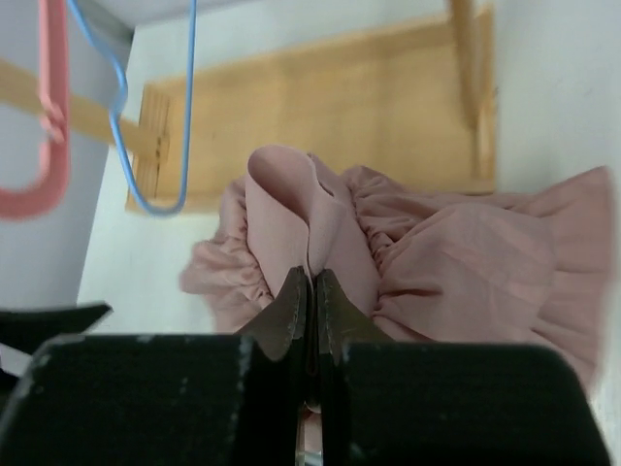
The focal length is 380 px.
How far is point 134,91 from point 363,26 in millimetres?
481

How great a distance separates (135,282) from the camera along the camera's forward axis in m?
0.68

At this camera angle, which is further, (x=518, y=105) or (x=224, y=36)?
(x=224, y=36)

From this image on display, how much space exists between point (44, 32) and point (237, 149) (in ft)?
1.38

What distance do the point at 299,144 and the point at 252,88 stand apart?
14.4 cm

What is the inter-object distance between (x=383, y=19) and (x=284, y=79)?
0.17 meters

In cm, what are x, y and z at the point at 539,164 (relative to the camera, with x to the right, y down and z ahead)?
(26.5, -8.3, 45.7)

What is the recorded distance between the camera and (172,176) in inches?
26.61

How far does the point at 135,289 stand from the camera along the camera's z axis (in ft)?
2.21

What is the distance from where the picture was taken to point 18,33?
0.66 m

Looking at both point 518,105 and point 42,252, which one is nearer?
point 518,105

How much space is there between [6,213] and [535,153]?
50.7cm

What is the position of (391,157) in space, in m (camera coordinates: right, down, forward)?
(0.100, -0.104, 0.525)

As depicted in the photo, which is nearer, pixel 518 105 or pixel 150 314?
pixel 518 105

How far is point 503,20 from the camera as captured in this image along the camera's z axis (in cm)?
50.4

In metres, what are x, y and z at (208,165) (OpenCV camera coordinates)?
(-0.188, -0.116, 0.651)

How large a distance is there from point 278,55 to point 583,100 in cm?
40.9

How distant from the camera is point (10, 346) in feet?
1.12

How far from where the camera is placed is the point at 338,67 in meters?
0.58

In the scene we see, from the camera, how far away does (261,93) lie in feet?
2.07

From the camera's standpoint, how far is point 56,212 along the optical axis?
2.418 ft
